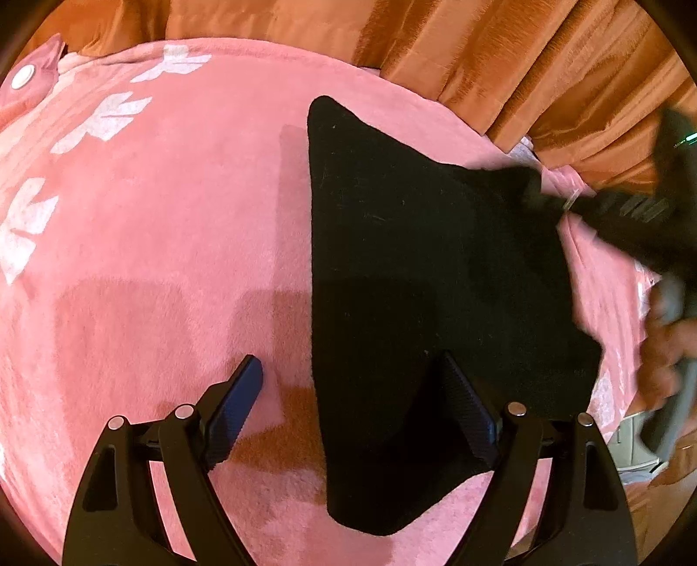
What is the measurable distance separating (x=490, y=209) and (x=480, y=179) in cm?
4.5

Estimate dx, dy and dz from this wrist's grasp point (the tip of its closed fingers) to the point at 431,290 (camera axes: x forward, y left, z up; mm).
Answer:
(2, -43, 32)

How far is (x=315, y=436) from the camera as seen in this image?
102 millimetres

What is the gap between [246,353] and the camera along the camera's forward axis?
10.8cm

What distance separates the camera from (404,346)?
0.116 meters

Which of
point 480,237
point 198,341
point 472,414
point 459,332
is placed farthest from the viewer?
point 480,237

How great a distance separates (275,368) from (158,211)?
0.111m

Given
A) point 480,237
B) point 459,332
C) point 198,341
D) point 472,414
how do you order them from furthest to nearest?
point 480,237 > point 459,332 > point 198,341 > point 472,414

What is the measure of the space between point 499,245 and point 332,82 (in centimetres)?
27.0

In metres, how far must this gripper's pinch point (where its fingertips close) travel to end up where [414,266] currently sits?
0.056

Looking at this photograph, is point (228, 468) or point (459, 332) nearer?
point (228, 468)

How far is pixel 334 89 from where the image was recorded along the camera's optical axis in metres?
0.252

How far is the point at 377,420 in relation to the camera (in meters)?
0.101

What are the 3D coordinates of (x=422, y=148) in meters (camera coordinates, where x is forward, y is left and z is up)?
(0.247, -0.078, 0.144)

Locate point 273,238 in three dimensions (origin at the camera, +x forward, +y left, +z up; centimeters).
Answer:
(14.0, 4.1, 2.5)

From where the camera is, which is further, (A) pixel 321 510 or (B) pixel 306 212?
(B) pixel 306 212

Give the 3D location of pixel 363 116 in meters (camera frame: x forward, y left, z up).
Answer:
(0.237, -0.015, 0.175)

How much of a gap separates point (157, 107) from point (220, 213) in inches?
6.55

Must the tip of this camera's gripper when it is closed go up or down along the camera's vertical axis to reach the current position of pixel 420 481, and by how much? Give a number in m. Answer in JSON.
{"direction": "down", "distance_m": 0.056}

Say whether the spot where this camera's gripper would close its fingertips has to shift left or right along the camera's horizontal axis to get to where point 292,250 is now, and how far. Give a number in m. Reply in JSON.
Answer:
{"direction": "left", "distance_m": 0.030}

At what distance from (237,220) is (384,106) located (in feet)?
0.807

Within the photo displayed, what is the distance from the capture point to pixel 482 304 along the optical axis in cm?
14.9

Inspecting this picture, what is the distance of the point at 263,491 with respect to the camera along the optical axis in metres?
0.082

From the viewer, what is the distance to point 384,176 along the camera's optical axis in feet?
0.490

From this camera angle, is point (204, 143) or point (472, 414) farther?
point (204, 143)

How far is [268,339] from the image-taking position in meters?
0.115

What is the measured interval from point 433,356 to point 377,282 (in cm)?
4.5
